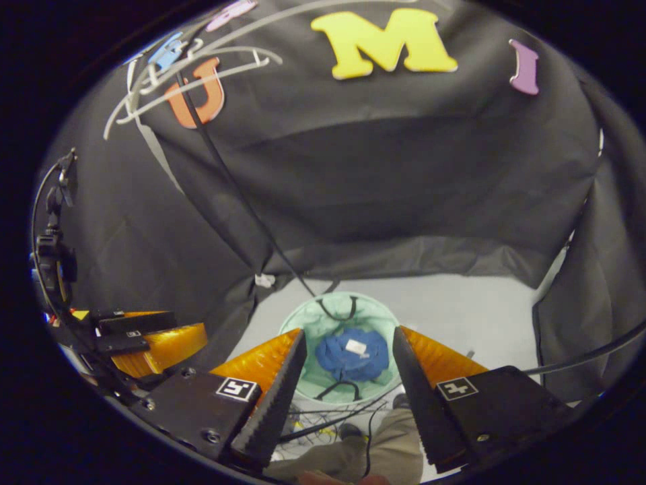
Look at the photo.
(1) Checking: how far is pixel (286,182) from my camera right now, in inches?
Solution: About 28.2in from the camera.
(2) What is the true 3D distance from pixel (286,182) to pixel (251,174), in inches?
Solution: ~5.4in
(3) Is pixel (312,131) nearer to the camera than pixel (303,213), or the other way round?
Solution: Pixel (312,131) is closest.
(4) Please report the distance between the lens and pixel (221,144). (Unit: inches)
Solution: It's roughly 24.2in from the lens.
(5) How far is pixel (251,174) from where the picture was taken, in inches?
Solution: The depth is 27.8in.
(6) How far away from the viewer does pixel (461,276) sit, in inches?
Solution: That's 29.0in.
